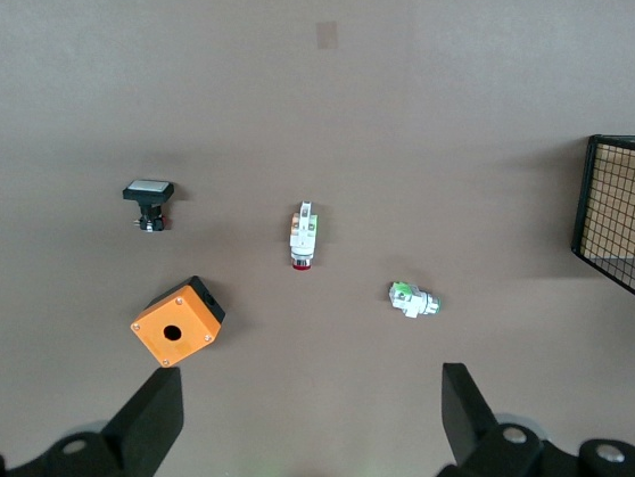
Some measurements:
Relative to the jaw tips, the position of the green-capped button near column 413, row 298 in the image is higher.
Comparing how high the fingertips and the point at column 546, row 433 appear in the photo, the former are higher.
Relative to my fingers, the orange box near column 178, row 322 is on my left.
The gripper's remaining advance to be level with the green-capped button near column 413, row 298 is 15.3 in.
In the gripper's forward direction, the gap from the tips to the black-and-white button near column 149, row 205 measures 14.6 in.
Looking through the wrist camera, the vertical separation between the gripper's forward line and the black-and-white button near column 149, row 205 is 1.3 in up.
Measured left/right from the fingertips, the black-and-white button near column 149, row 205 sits 8.8 in left.
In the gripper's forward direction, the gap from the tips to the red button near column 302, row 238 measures 14.6 in.
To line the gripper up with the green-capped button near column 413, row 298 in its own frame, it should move 3.9 in right and 3.4 in down.
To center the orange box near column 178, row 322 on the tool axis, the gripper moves 7.4 in left and 4.2 in down.
